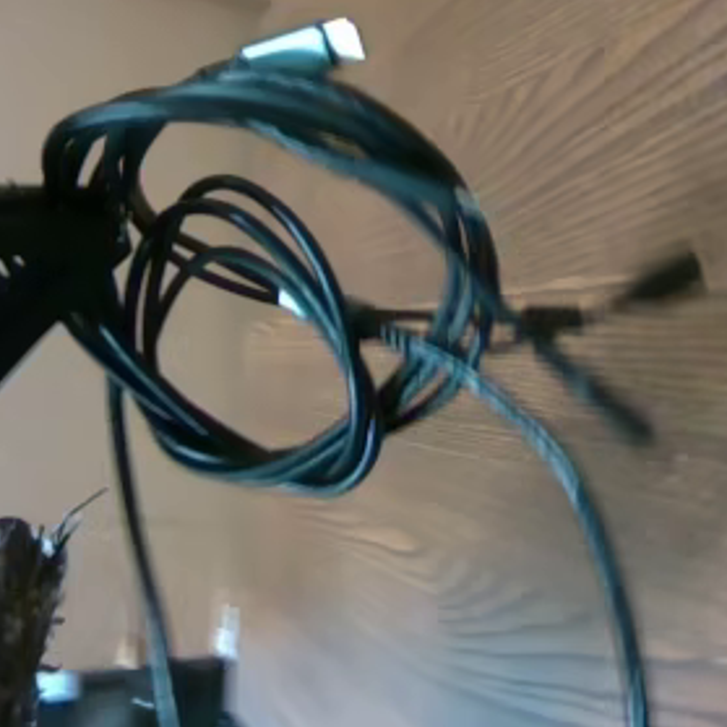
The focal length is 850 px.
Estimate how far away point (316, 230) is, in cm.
79.5
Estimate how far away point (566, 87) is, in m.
0.463
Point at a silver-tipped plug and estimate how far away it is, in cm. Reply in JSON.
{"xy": [319, 45], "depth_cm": 18.6}
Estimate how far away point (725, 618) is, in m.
0.340
